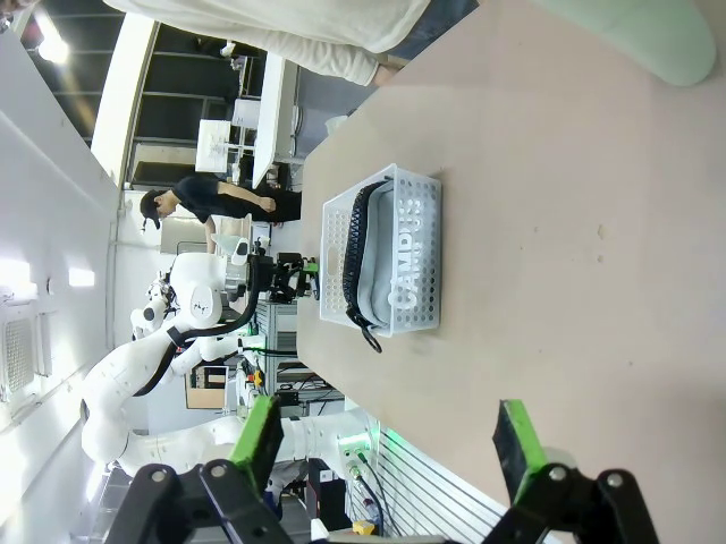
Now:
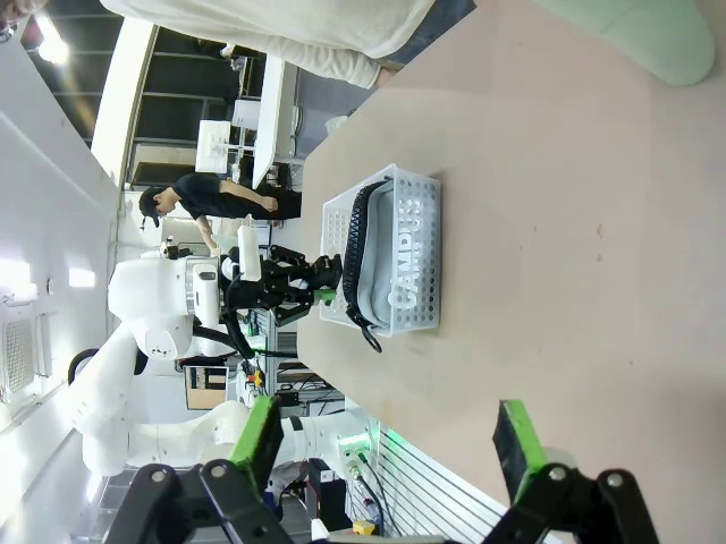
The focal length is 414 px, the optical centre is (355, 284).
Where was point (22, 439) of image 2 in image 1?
[21, 438]
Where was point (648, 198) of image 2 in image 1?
[649, 199]
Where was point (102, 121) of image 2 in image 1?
[102, 121]
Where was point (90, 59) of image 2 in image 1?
[89, 58]
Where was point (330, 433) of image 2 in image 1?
[330, 433]
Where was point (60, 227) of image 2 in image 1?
[60, 226]
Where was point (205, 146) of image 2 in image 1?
[205, 146]
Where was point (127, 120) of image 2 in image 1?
[127, 120]
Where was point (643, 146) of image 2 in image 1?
[644, 147]
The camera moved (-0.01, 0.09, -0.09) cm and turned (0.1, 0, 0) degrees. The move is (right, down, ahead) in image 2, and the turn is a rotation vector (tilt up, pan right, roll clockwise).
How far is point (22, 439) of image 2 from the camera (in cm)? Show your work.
Match in image 1: (21, 438)
Lens distortion: too large to triangulate
Estimated depth ≈ 256.0 cm
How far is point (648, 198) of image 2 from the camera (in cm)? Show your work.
Match in image 1: (649, 199)
Lens distortion: too large to triangulate
Estimated depth ≈ 24.7 cm
